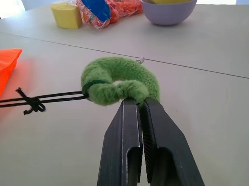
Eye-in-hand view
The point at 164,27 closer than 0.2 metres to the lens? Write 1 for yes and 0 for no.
0
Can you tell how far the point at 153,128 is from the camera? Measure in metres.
approximately 0.07 metres
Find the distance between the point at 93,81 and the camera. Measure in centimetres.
approximately 10 centimetres
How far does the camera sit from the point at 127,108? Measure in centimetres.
approximately 8 centimetres
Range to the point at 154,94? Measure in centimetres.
approximately 10 centimetres
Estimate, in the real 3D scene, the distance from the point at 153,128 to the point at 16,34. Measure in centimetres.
approximately 53 centimetres
